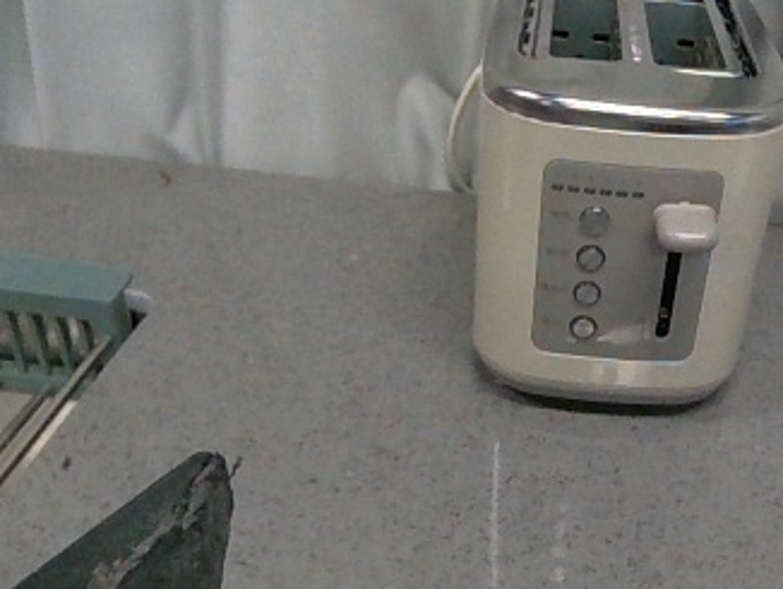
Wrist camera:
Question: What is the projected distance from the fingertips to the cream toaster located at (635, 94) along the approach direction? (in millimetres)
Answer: 349

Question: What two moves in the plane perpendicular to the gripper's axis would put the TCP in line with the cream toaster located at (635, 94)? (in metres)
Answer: right by 0.038, down by 0.066

